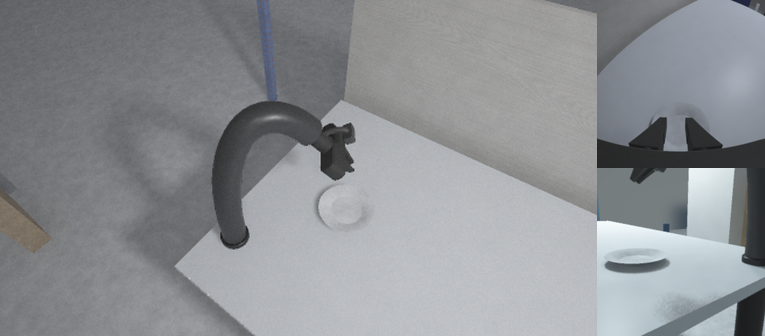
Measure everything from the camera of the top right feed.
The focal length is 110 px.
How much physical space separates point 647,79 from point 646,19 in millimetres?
425

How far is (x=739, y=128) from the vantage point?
31.7cm

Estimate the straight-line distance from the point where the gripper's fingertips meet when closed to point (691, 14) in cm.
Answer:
77.8

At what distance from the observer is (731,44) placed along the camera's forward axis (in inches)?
20.09

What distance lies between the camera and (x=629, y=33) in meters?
0.520

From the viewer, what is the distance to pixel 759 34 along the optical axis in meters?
0.588

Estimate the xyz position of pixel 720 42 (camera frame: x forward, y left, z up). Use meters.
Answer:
(0.515, -0.207, 0.220)

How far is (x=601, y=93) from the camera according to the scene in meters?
0.379

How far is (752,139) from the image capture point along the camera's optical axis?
0.294 metres

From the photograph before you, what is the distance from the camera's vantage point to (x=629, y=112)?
348 millimetres

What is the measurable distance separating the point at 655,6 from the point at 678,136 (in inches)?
28.47

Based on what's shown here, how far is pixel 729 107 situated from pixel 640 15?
652mm

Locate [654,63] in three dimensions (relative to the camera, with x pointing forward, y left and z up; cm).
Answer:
(44.7, 11.3, 8.7)

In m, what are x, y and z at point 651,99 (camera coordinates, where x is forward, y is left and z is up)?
(0.372, 0.105, -0.054)

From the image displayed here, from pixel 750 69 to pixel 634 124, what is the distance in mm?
539

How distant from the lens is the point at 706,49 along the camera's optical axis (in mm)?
485

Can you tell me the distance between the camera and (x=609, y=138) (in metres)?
0.298

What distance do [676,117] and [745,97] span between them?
10.73 inches

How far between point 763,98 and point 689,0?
989 millimetres
